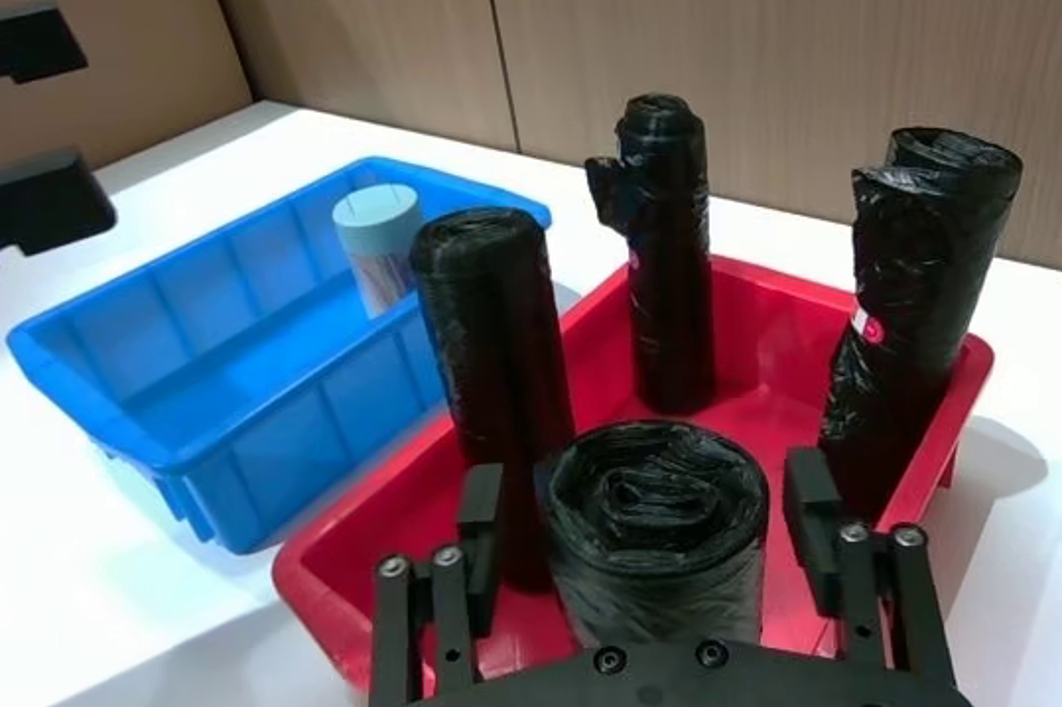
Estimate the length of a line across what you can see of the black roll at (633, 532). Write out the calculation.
True span ≈ 4.3 cm
Edges: (550, 535), (764, 529)
Apparent span = √((764 - 550)² + (535 - 529)²) = 214 px
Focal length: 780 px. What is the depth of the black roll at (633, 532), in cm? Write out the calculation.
Depth = focal length · true span / apparent span = 780 · 4.3 / 214 = 15.7 cm
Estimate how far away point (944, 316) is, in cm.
28.6
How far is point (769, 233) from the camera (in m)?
0.553
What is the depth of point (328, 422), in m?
0.365
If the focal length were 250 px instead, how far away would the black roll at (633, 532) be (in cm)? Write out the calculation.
Depth = focal length · true span / apparent span = 250 · 4.3 / 214 = 5.0 cm
